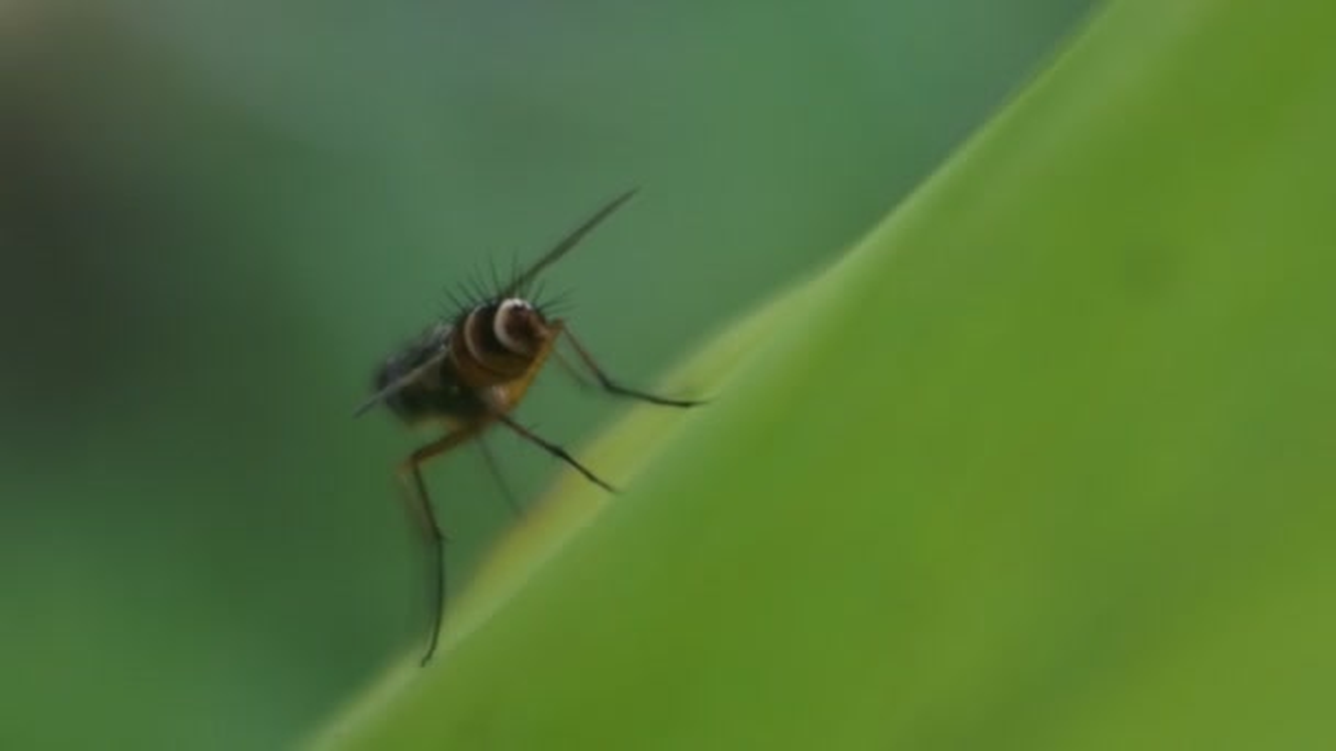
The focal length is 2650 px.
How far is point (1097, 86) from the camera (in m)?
0.033
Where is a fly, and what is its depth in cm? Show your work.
Position in the image: (484, 387)
Opposite edges: (422, 659), (633, 189)
Size in the image = √((633 − 422)² + (659 − 189)²) = 515 px
Physical size ≈ 1.1 cm
Depth = focal length × physical size ÷ size in the image = 2650 × 1.1 ÷ 515 = 5.7 cm
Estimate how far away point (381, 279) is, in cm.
8.4
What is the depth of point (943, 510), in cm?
3.4
